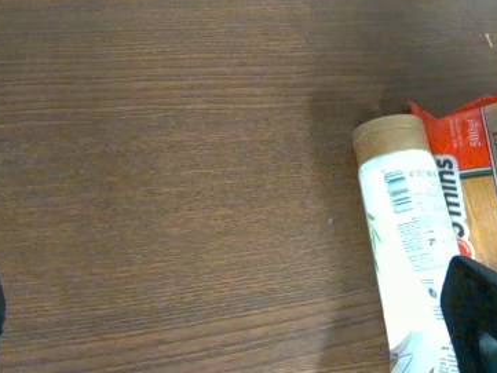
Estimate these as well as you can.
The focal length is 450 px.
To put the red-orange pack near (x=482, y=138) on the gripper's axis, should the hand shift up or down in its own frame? down
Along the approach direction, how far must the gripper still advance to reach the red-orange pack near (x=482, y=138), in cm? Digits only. 19.0
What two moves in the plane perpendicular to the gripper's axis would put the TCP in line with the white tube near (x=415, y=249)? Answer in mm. 115 right, 114 down
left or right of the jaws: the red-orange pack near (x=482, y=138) right
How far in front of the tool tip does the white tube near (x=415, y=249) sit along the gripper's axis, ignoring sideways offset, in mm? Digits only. 139
